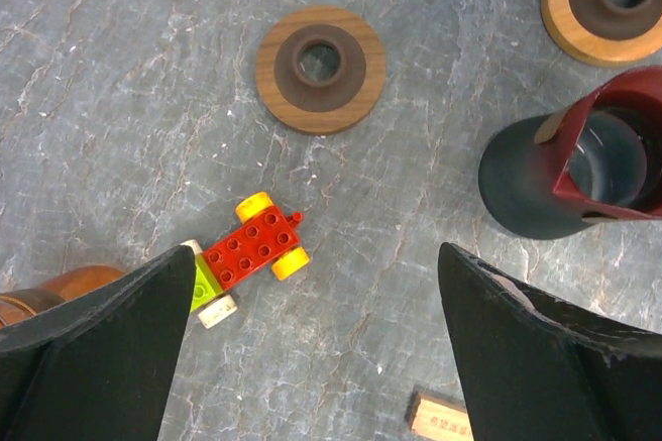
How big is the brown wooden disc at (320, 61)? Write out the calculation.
True size ≈ 10.0 cm
Opposite edges: (320, 6), (320, 134)
Size in pixels = 134 − 6 = 128 px
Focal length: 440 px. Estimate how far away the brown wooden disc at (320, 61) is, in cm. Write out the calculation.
Depth = focal length × true size ÷ size in pixels = 440 × 10.0 ÷ 128 = 34.4 cm
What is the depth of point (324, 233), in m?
0.333
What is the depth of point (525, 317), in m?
0.085
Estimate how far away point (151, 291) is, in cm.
11.0
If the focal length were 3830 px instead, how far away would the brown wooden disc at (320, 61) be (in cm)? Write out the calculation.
Depth = focal length × true size ÷ size in pixels = 3830 × 10.0 ÷ 128 = 299.2 cm
